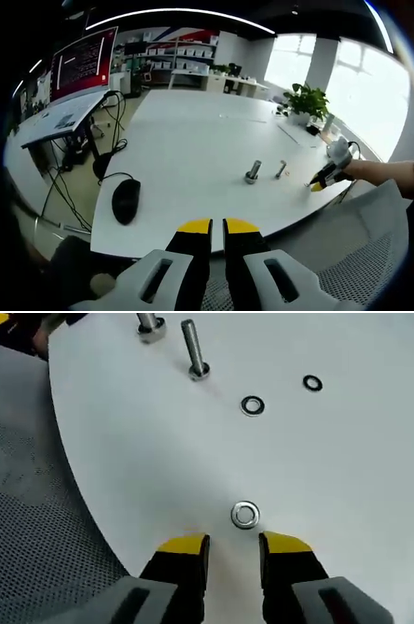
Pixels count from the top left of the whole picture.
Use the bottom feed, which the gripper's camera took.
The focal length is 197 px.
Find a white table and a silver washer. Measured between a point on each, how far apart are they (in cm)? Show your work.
White table: at (363, 467), depth ≈ 13.4 cm
Silver washer: at (244, 515), depth ≈ 12.9 cm
Difference across the image ≈ 10.5 cm
Depth difference = 13.4 - 12.9 = 0.5 cm
Total distance = sqrt(difference across the image^2 + depth difference^2) = sqrt(10.5^2 + 0.5^2) = 10.5 cm
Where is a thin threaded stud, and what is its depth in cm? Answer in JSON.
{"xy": [192, 350], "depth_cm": 14.1}
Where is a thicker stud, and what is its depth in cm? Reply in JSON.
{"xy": [143, 315], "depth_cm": 16.9}
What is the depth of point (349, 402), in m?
0.157
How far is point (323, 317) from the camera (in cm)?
21.0
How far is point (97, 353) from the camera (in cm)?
21.0
